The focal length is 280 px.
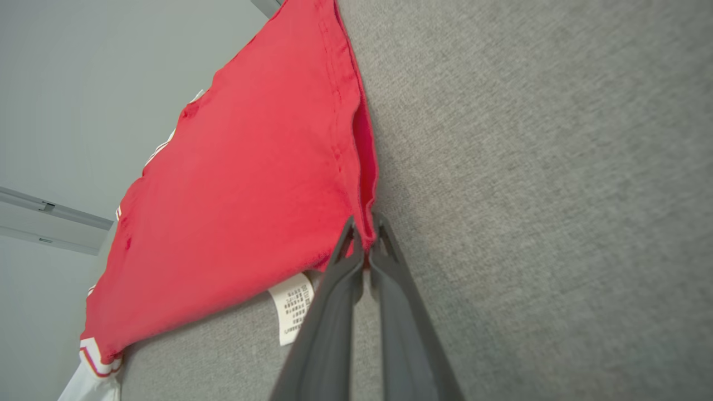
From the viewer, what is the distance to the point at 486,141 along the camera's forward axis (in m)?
0.10

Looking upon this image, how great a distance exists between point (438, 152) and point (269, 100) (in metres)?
0.13

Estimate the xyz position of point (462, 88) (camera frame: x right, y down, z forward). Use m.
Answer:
(0.043, -0.044, 0.108)

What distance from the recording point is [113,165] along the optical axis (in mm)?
801

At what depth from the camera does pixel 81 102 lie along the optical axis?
2.117 ft

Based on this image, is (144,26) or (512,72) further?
(144,26)

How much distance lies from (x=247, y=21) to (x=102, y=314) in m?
0.61

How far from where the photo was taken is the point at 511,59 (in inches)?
3.89

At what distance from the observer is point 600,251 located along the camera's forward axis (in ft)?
0.23

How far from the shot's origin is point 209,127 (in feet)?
0.82

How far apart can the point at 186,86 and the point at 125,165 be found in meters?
0.36

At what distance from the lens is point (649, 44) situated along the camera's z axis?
0.245 feet

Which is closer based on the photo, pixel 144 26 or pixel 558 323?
pixel 558 323

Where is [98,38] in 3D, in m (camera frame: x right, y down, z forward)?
(-0.550, -0.346, 0.554)

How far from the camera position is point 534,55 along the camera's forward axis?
3.70 inches

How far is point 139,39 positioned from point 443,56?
0.74 m

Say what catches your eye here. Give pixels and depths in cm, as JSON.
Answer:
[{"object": "small white care label", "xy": [292, 307], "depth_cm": 12.7}]

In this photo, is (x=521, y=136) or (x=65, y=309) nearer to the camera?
(x=521, y=136)
